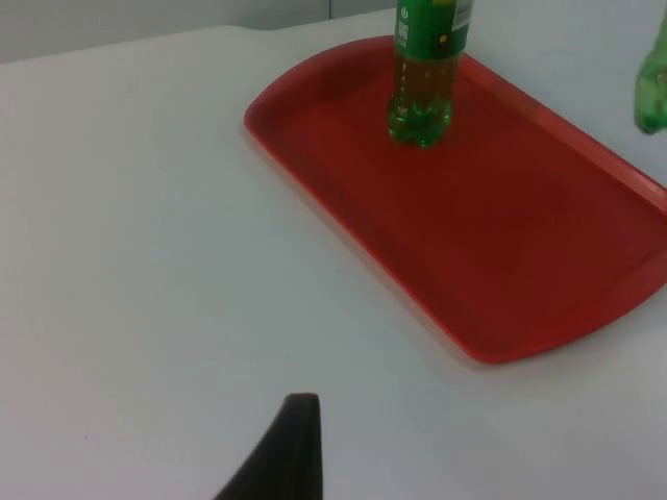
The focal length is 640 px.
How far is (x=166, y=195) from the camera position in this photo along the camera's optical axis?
557 mm

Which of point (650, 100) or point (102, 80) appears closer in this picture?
point (650, 100)

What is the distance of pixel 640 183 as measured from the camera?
0.570 m

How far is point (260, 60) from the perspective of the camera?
697mm

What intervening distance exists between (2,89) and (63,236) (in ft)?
0.759

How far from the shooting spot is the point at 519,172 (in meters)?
0.587

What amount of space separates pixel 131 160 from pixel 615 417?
448 mm

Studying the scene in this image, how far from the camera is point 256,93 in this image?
658 millimetres

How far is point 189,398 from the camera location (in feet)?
1.411

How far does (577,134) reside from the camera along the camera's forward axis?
0.607 meters

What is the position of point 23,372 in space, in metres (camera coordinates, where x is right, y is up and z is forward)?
(-0.214, -0.076, 0.440)

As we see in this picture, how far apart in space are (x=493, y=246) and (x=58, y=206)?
365mm

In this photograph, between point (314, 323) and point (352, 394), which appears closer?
point (352, 394)

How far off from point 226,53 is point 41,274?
0.334 m

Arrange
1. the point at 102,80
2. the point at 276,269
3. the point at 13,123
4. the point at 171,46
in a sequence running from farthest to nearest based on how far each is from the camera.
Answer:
the point at 171,46, the point at 102,80, the point at 13,123, the point at 276,269

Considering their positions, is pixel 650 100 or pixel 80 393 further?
pixel 80 393

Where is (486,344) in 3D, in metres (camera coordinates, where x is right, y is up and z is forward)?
(0.107, -0.060, 0.462)

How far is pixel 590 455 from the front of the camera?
16.26 inches

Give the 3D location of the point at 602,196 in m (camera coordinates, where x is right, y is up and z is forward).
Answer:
(0.235, 0.058, 0.570)

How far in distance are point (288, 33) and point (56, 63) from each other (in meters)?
0.251

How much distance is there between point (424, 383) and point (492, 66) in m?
0.411

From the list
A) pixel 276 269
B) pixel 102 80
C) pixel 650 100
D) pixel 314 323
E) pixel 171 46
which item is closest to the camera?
pixel 650 100

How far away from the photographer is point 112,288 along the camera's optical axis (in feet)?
1.603
